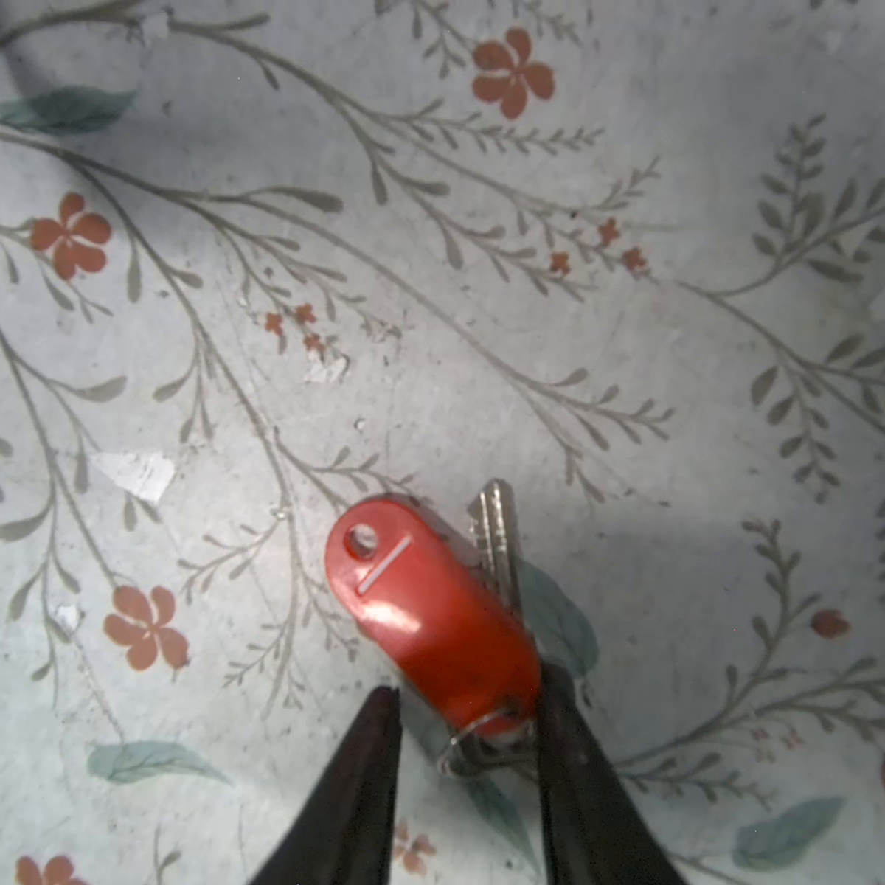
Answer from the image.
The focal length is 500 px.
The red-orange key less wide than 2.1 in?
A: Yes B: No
A
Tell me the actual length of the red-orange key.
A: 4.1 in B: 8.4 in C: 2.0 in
C
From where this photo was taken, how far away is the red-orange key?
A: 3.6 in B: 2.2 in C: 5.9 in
A
